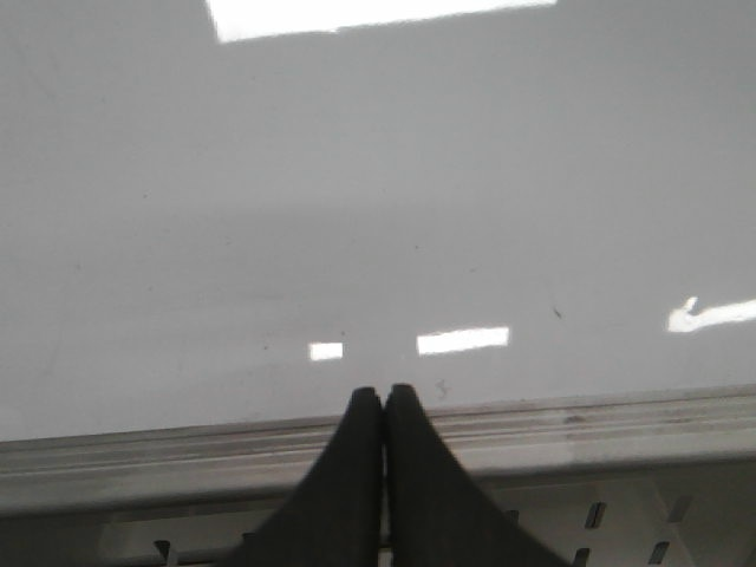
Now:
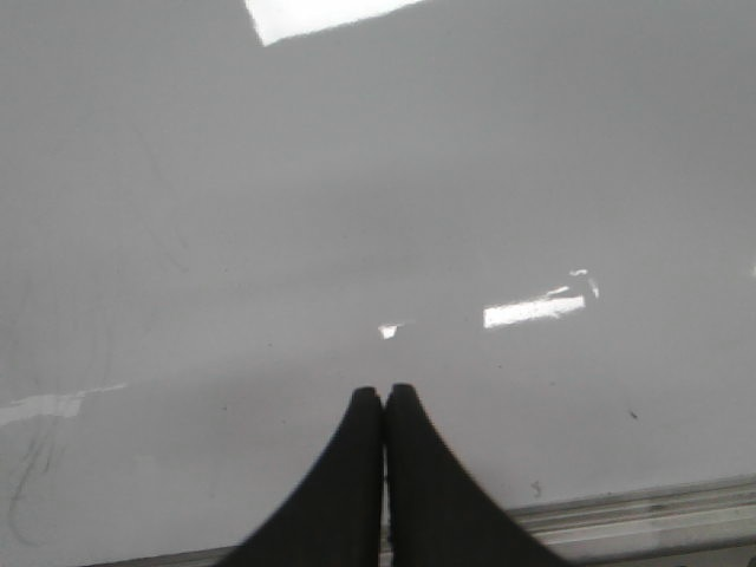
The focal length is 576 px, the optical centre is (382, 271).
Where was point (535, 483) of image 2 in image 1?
[440, 383]
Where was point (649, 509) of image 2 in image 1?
[564, 420]
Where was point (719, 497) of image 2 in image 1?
[643, 412]
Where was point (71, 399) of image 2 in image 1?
out of view
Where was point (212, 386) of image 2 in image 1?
[64, 237]
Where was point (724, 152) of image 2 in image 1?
[679, 37]
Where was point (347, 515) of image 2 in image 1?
on the gripper
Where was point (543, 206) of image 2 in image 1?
[484, 70]
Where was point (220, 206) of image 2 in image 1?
[104, 21]
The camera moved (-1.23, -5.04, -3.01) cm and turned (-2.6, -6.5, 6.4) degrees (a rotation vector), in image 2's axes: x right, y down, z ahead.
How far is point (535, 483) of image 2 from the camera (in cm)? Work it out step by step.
Match in image 1: (440, 383)
Lens distortion: small
With the camera's turn undone = (440, 383) rotated by (2.6, 6.5, -6.4) degrees = (517, 347)
Disparity in y = 347 - 483 = -136 px
Pixels from centre = 347 - 271 = 76 px
Depth = (focal length * move down - pixels from centre * move ahead) / disparity = (576 * (-5.04) - 76 * (-3.01)) / (-136) = (-2903.04 - (-228.76)) / (-136) = -2674.28 / (-136) = 19.7 cm
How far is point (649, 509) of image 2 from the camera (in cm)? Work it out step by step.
Match in image 1: (564, 420)
Lens distortion: small
With the camera's turn undone = (564, 420) rotated by (2.6, 6.5, -6.4) degrees = (651, 373)
Disparity in y = 373 - 509 = -136 px
Pixels from centre = 373 - 271 = 102 px
Depth = (focal length * move down - pixels from centre * move ahead) / disparity = (576 * (-5.04) - 102 * (-3.01)) / (-136) = (-2903.04 - (-307.02)) / (-136) = -2596.02 / (-136) = 19.1 cm
